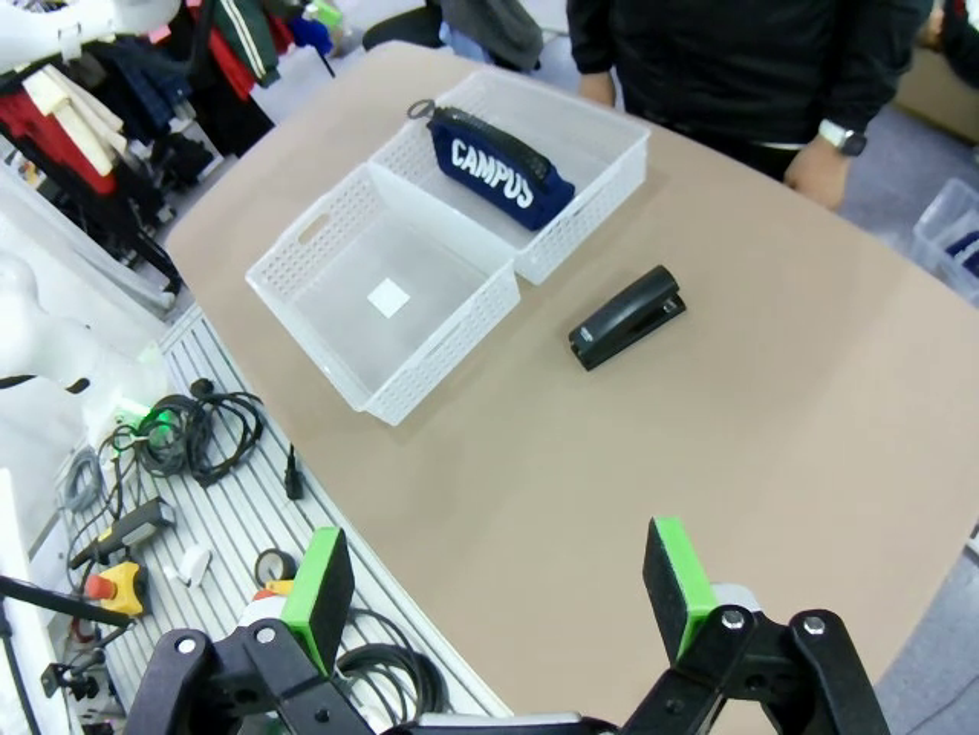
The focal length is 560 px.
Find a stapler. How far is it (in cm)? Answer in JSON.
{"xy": [627, 317], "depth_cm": 49.7}
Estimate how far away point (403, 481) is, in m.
0.539
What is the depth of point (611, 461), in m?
0.485
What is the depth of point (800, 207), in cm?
53.3
